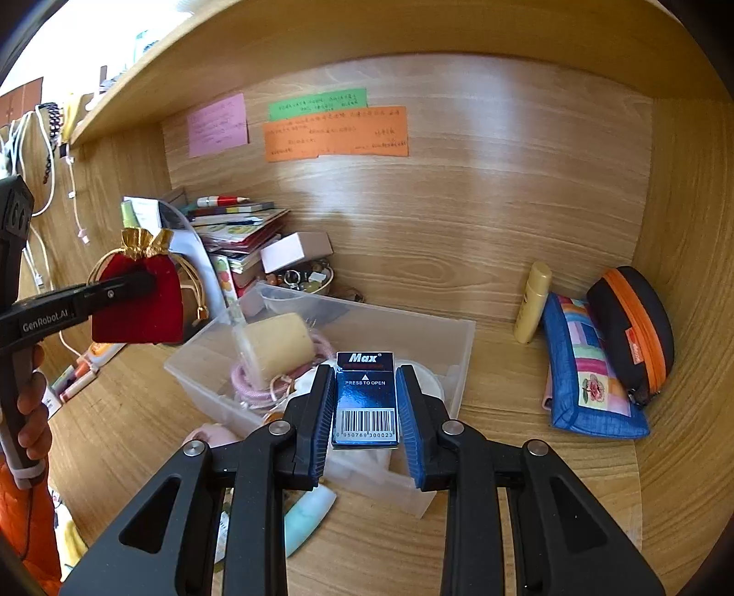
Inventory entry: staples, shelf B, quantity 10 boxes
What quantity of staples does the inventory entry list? 10 boxes
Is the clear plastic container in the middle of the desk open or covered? It is open at the top.
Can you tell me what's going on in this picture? A black gripper holds a small blue box over a clear plastic bin on a cluttered wooden desk, while another gripper on the left holds a red drawstring pouch.
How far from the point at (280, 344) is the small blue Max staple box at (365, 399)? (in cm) 14.4
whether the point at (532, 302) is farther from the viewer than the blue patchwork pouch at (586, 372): Yep.
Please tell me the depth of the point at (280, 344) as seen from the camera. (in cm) 23.4
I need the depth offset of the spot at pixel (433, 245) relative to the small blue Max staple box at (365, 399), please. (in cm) 24.3
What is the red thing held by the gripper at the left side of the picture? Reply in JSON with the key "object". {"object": "red drawstring pouch with gold trim"}
